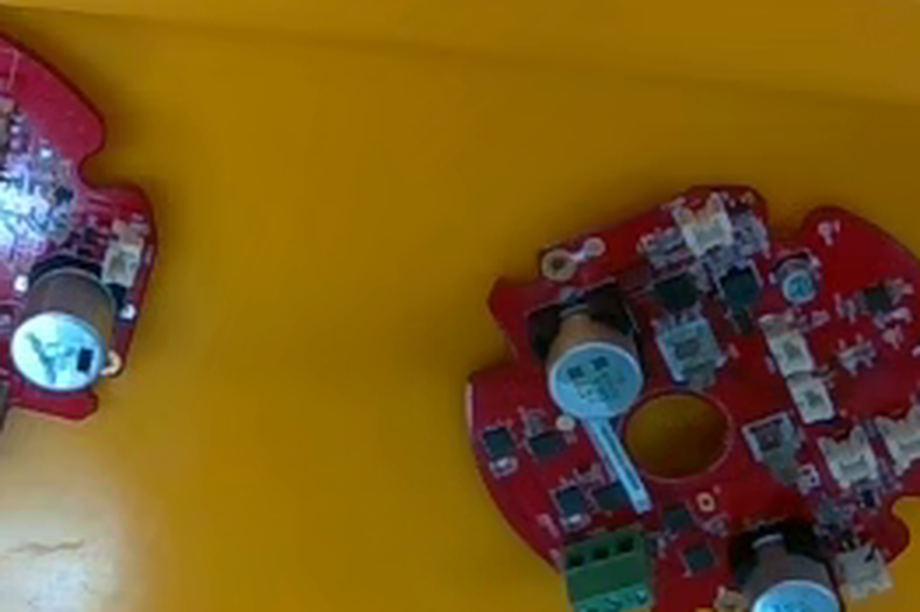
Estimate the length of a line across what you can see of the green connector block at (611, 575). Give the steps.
Real size ≈ 1.5 cm
Edge pixels: (569, 581), (649, 570)
Apparent size = sqrt((649 - 569)^2 + (581 - 570)^2) = 81 px
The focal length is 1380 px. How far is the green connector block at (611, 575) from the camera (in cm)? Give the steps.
Depth = focal length * real size / apparent size = 1380 * 1.5 / 81 = 25.6 cm
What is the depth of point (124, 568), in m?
0.274
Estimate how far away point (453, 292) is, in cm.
25.3
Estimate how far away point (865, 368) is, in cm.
24.6
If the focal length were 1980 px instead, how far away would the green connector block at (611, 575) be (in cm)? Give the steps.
Depth = focal length * real size / apparent size = 1980 * 1.5 / 81 = 36.7 cm
